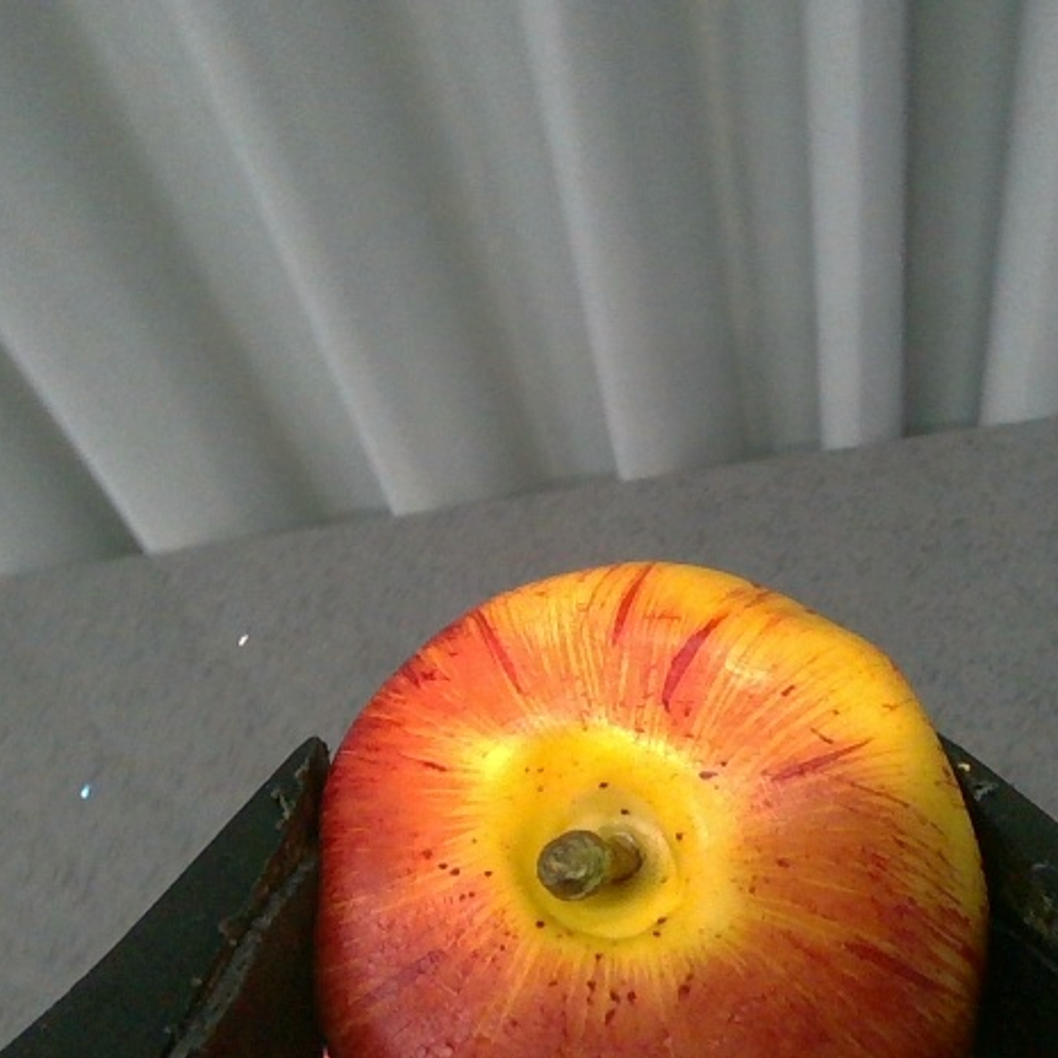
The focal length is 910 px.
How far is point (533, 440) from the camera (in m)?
0.53
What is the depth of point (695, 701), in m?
0.08
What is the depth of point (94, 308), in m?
0.46
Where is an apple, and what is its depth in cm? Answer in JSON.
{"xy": [649, 842], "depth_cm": 7.7}
